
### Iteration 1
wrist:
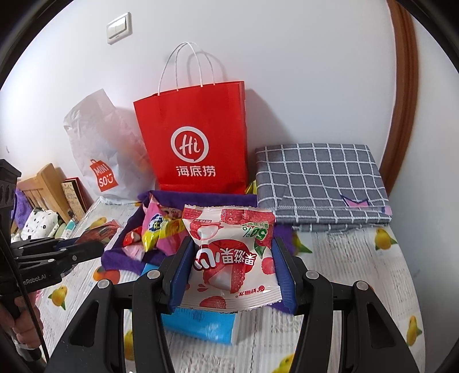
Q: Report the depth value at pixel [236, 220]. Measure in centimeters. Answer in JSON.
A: {"value_cm": 11.4}
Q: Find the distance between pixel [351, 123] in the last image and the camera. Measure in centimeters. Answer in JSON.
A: {"value_cm": 37.8}
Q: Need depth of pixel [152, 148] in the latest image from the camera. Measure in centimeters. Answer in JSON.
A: {"value_cm": 36.4}

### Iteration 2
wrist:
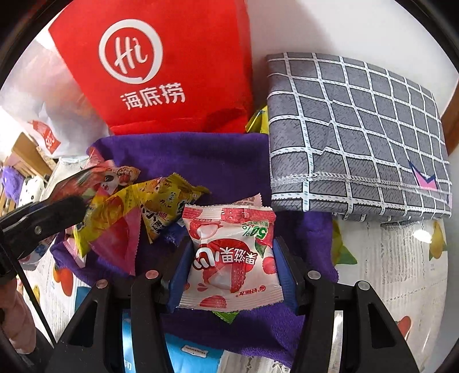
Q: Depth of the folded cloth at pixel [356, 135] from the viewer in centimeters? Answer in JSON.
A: {"value_cm": 15.1}
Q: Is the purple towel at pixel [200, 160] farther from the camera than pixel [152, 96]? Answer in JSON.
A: {"value": true}

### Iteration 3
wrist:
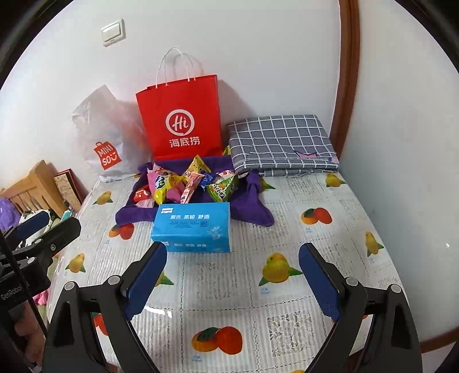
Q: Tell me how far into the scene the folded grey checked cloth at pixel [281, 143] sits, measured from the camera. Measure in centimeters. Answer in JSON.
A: {"value_cm": 53.4}
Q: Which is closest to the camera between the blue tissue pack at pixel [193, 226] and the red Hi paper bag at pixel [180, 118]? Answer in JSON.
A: {"value": "blue tissue pack"}
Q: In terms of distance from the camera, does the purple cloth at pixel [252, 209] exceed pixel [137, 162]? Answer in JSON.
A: {"value": false}
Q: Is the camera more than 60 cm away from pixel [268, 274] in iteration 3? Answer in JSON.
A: {"value": false}
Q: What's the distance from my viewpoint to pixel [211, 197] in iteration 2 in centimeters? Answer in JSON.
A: {"value_cm": 19.4}
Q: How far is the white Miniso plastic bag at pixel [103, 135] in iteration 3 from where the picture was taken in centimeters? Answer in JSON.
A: {"value_cm": 39.7}
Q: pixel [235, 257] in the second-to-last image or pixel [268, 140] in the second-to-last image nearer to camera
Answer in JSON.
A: {"value": "pixel [235, 257] in the second-to-last image"}
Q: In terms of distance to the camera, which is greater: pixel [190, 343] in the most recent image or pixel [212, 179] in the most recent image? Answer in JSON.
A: {"value": "pixel [212, 179] in the most recent image"}
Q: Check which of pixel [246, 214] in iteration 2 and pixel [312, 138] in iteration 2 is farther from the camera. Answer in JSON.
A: {"value": "pixel [312, 138] in iteration 2"}
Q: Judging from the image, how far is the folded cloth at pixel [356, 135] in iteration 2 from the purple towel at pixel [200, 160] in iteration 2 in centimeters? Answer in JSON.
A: {"value_cm": 18.9}
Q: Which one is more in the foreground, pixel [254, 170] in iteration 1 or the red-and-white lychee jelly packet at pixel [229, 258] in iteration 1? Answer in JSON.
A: {"value": "red-and-white lychee jelly packet at pixel [229, 258] in iteration 1"}
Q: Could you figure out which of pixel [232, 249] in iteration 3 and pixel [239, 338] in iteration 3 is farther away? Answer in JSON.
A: {"value": "pixel [232, 249] in iteration 3"}
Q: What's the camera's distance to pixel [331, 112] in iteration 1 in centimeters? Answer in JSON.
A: {"value_cm": 37.3}
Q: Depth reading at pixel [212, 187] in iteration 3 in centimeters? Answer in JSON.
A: {"value_cm": 42.9}
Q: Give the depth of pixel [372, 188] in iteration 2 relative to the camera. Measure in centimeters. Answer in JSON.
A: {"value_cm": 13.1}
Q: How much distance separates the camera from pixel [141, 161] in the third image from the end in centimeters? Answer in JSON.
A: {"value_cm": 41.1}
